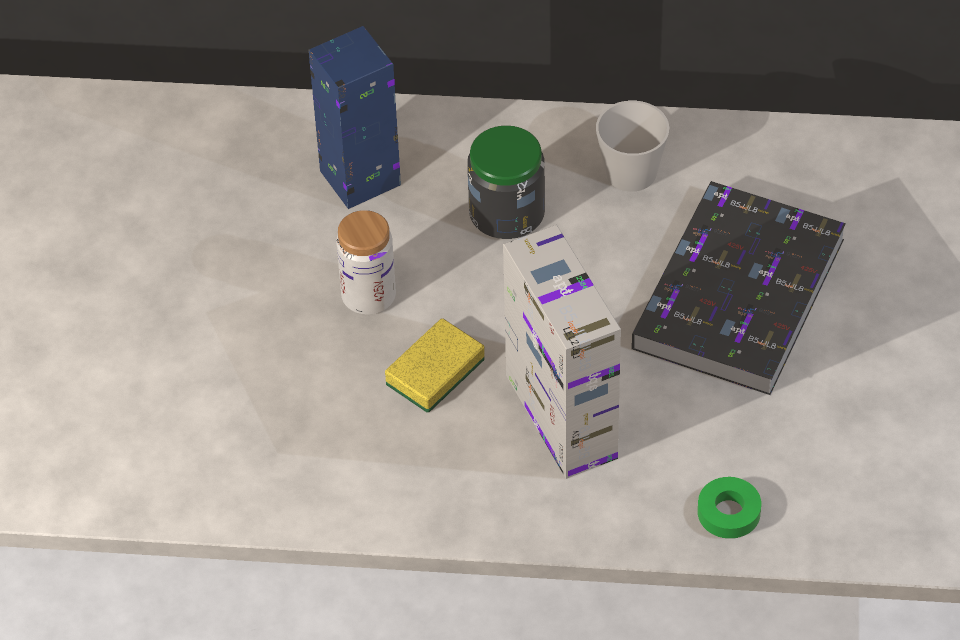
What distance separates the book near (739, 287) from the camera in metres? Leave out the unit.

3.52

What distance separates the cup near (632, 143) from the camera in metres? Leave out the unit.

3.67

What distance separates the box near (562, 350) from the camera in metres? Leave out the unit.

3.23

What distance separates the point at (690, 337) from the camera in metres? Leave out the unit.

3.48

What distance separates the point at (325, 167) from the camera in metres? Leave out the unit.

3.65

